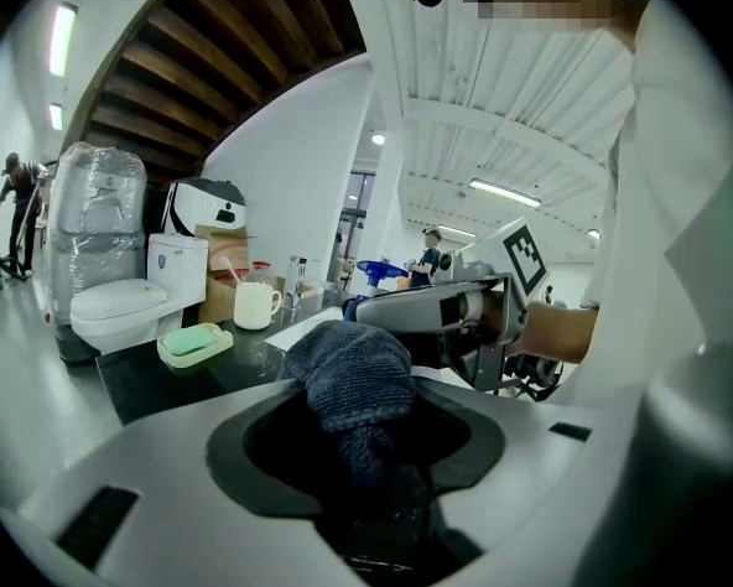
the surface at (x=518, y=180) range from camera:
2.20 m
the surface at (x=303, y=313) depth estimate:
0.57 m
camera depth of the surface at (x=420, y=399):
0.08 m
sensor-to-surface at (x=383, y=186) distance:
1.89 m
